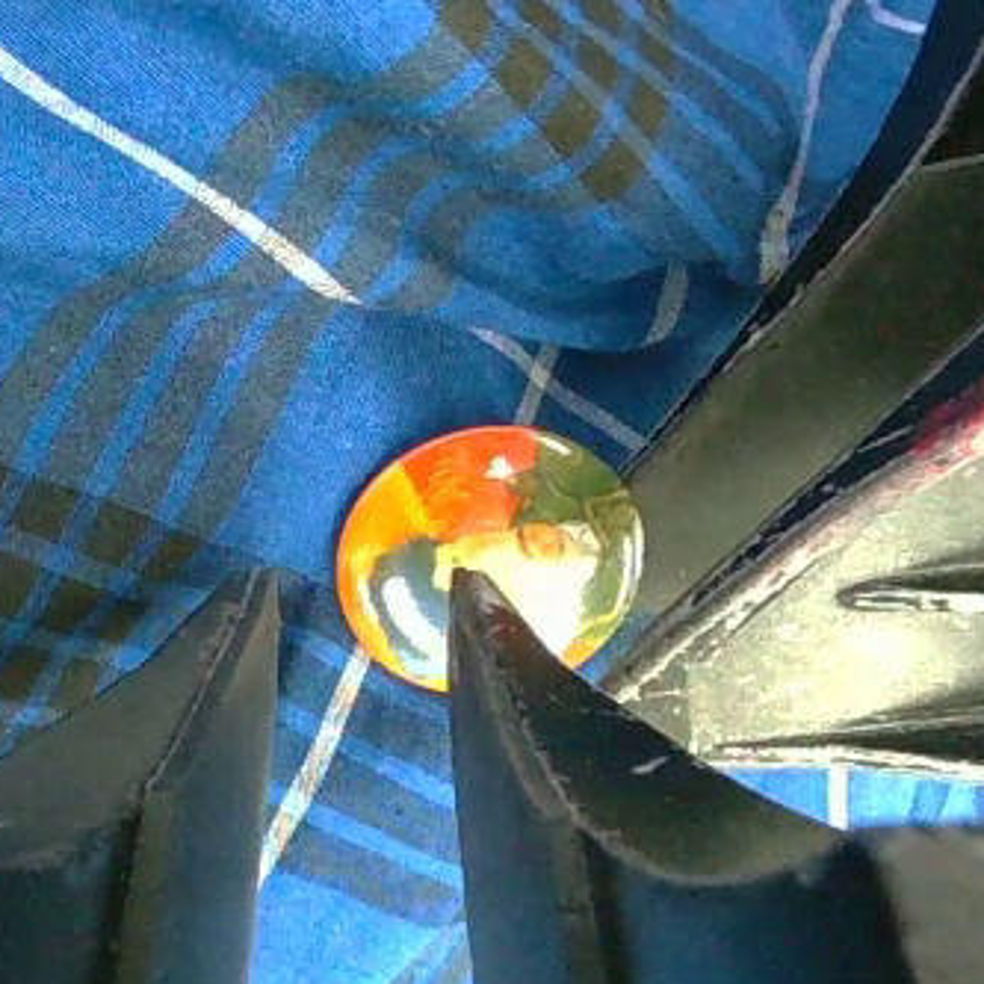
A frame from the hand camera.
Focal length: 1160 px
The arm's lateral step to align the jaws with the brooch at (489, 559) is 17 mm right.
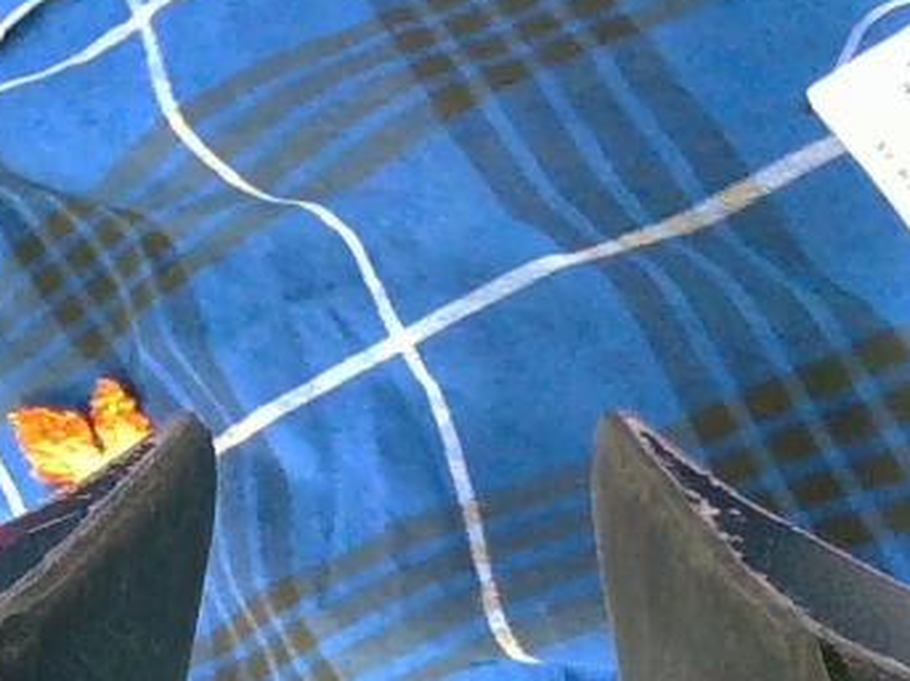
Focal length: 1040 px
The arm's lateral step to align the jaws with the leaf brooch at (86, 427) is 77 mm left.
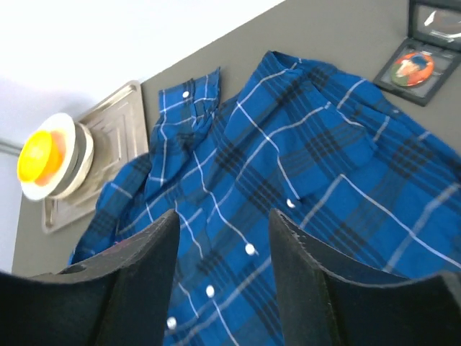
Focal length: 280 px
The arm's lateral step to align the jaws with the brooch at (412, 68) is 230 mm right.
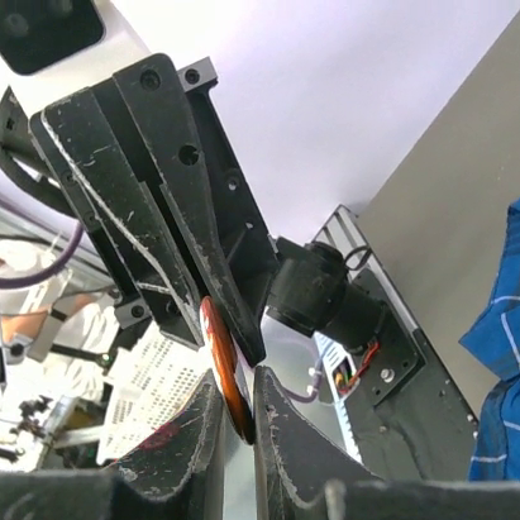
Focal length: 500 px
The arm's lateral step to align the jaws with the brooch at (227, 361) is 4 mm left.
